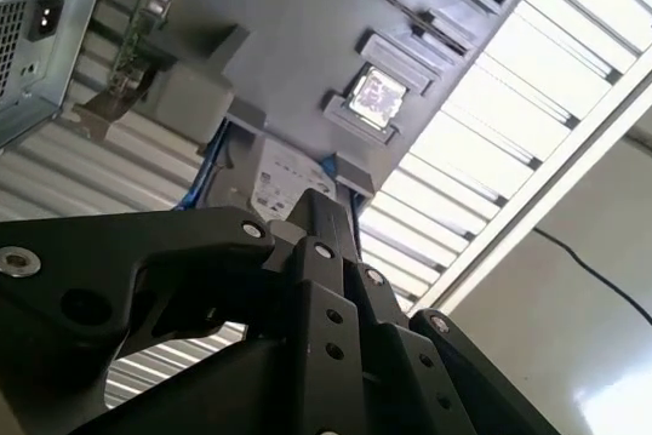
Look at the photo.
| sensor-to-processor chip distance | 33.5 cm. |
| the processor chip grip opening | 3.5 cm. |
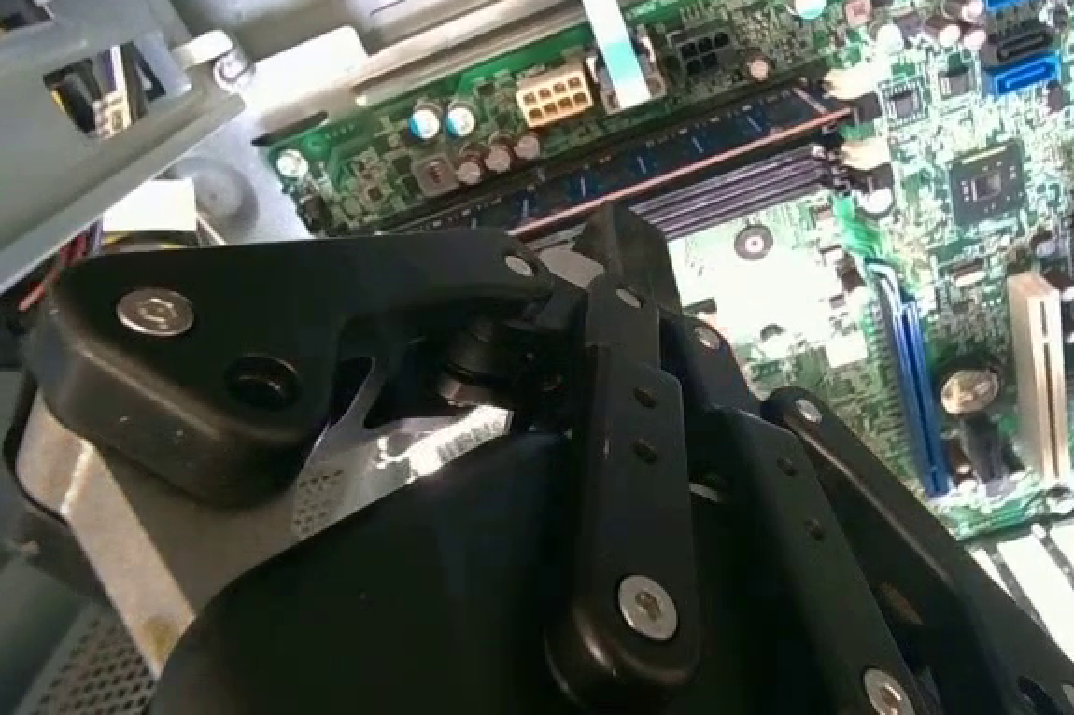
| sensor-to-small square chip near 985,178 distance | 22.2 cm. |
| the small square chip near 985,178 grip opening | 2.2 cm. |
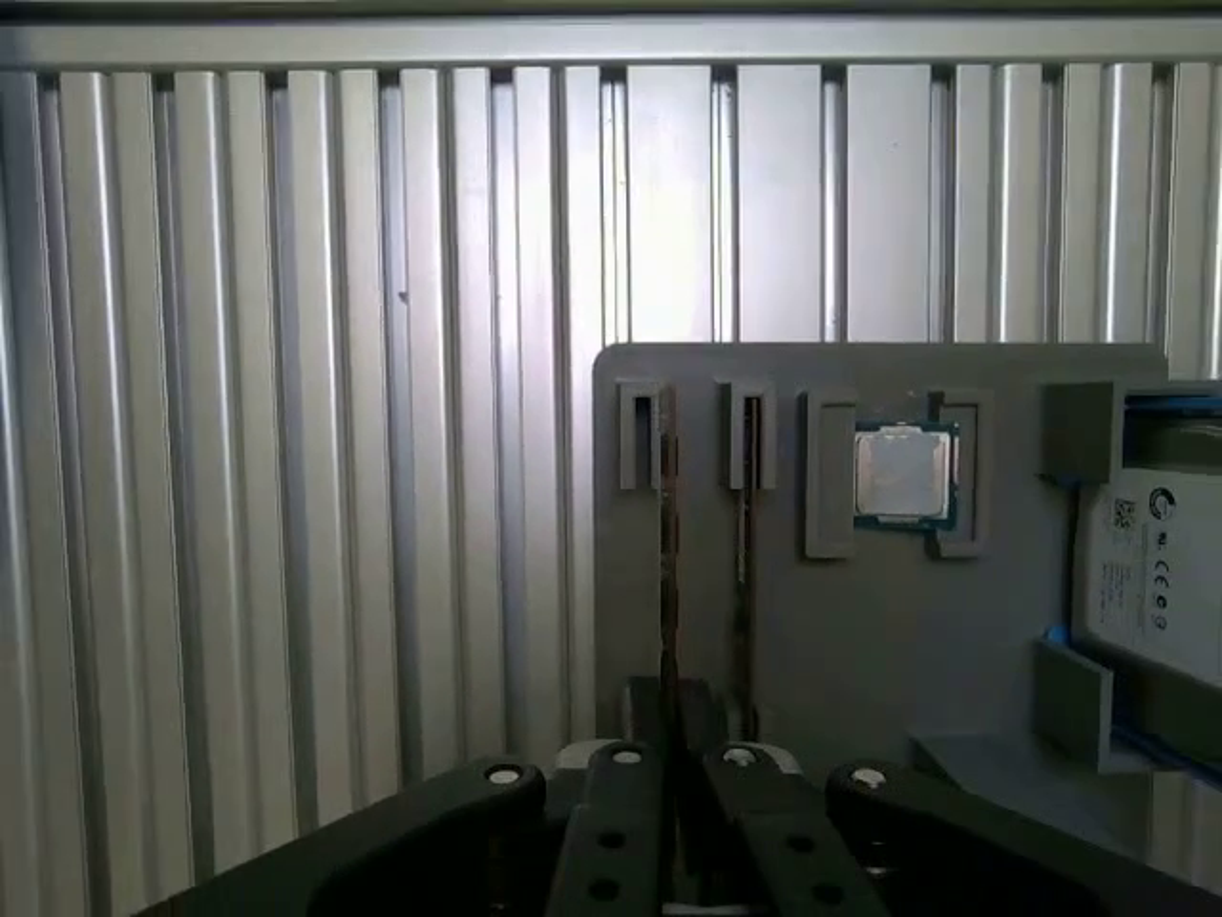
| sensor-to-processor chip distance | 25.8 cm. |
